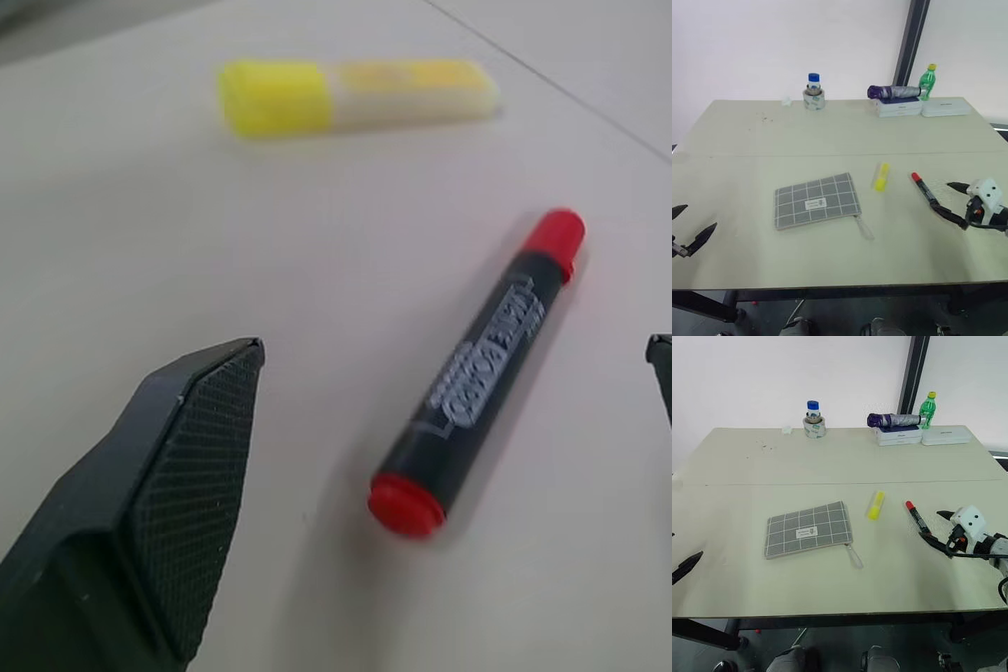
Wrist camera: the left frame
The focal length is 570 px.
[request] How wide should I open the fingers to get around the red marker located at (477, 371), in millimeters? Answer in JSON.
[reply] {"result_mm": 18}
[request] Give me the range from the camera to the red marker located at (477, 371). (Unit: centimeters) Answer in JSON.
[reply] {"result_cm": 14}
